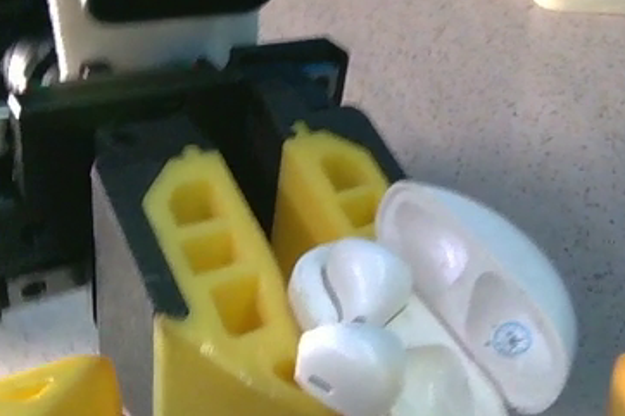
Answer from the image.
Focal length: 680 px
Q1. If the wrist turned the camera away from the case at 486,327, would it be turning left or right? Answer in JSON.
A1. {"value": "left"}

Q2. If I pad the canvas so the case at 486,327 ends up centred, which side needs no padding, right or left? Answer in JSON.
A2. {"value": "left"}

